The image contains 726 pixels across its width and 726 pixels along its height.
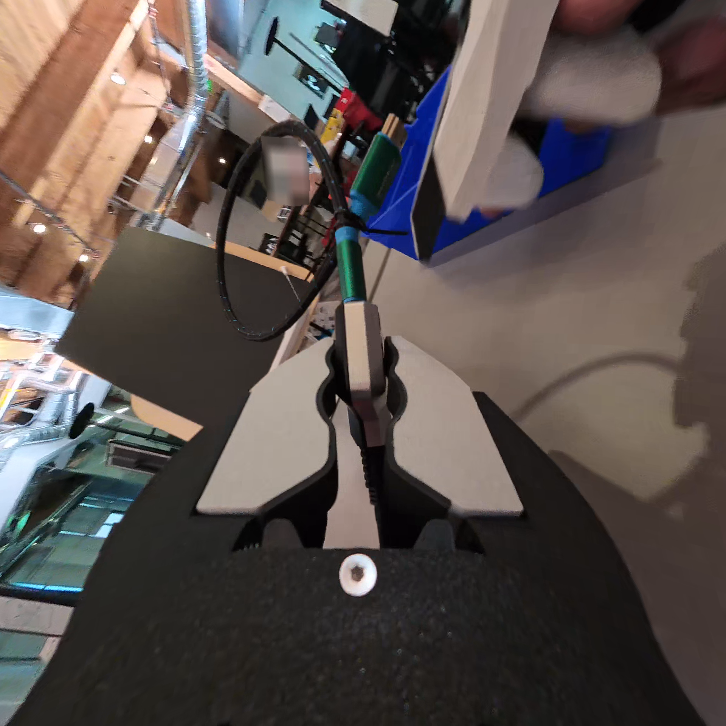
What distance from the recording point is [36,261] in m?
3.911

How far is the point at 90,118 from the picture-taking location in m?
3.861

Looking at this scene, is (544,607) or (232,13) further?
(232,13)

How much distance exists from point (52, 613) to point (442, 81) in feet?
4.386

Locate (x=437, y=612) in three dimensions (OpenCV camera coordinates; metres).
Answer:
(0.011, 0.037, 0.045)

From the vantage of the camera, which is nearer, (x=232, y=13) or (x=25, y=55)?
(x=25, y=55)

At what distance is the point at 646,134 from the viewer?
0.231 meters

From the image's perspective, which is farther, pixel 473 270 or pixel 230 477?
pixel 473 270

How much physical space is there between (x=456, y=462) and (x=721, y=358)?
0.573 ft

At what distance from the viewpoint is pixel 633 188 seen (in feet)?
0.734

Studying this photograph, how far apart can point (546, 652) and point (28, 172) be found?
15.797 ft

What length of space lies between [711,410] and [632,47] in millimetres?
156

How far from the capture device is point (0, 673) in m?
4.088

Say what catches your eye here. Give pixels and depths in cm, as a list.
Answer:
- silver switch (361, 349): 10.7 cm
- grey tabletop (550, 314): 24.3 cm

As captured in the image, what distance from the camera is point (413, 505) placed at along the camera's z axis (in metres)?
0.069

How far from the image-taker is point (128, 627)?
0.043 meters

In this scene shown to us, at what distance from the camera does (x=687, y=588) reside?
0.430 feet

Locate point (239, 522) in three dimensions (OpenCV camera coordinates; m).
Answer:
(-0.025, 0.032, 0.060)
